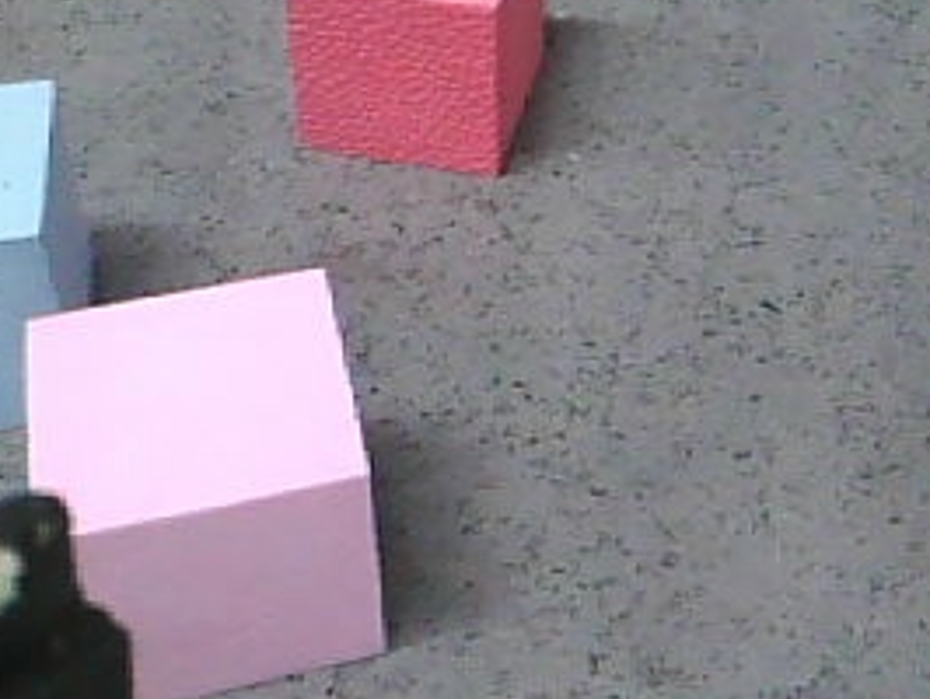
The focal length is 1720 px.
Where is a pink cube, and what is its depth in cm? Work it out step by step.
Location: (194, 424)
Endpoints: (164, 297), (241, 684)
Apparent size = sqrt((241 - 164)^2 + (684 - 297)^2) = 395 px
Physical size: about 8.2 cm
Depth = focal length * physical size / apparent size = 1720 * 8.2 / 395 = 35.7 cm
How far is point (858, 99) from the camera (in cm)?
53.3
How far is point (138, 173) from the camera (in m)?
0.493
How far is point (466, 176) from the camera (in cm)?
49.7
